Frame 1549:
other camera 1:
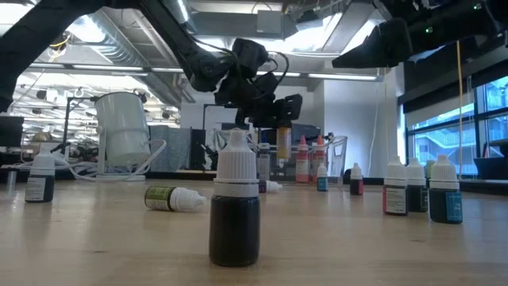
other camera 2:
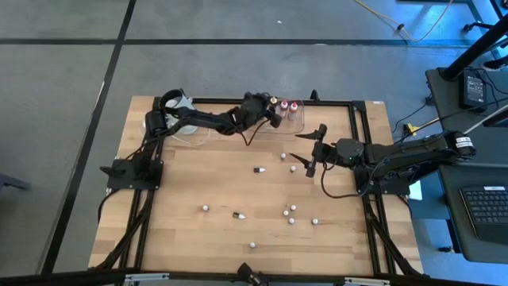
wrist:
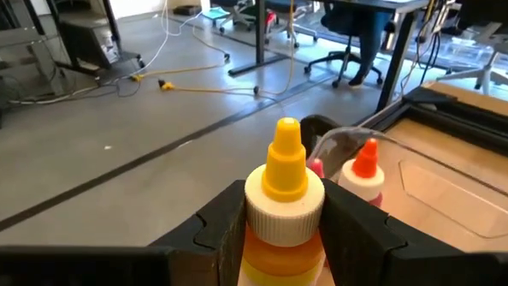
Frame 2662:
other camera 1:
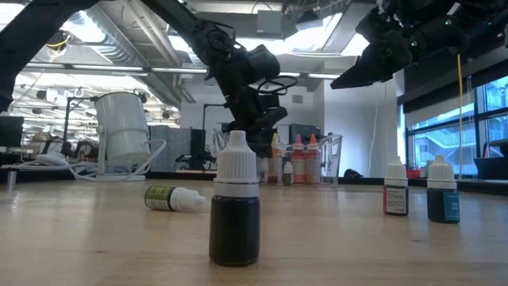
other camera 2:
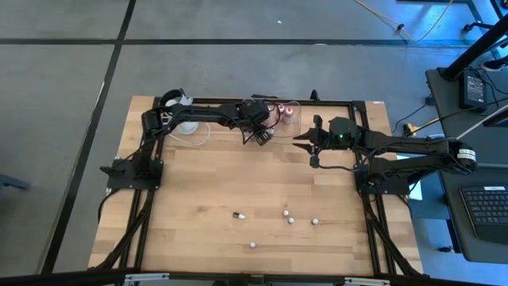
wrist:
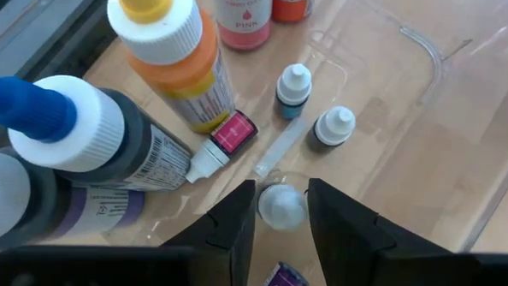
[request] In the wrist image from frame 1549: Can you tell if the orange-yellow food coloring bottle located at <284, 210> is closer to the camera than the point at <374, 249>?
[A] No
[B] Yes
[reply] A
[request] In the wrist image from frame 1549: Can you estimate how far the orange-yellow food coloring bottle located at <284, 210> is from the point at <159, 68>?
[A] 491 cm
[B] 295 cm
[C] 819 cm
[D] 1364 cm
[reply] B
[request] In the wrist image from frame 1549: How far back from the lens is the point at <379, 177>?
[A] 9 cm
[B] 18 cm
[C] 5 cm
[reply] B
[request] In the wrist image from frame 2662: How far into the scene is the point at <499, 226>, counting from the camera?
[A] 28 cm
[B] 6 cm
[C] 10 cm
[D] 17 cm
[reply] D
